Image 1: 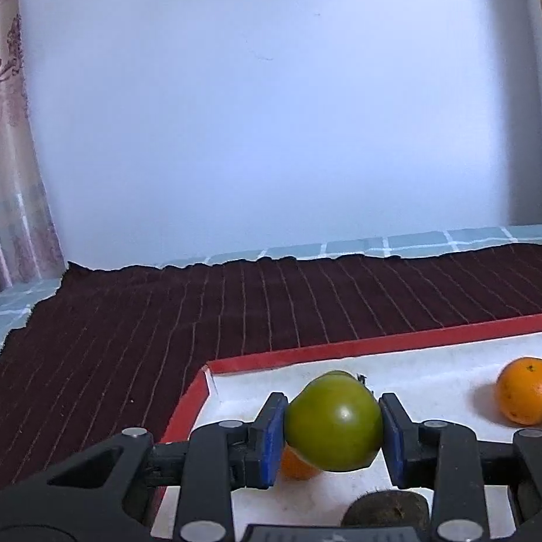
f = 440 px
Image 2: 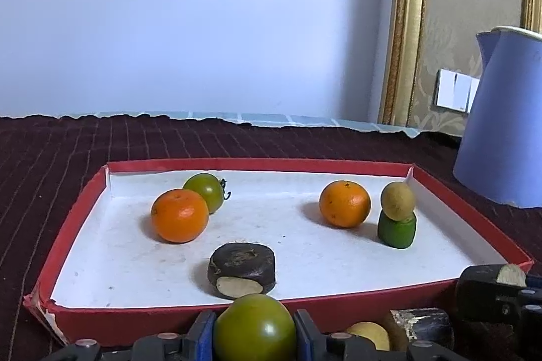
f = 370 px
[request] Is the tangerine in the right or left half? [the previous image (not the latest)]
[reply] right
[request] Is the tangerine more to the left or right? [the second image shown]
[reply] left
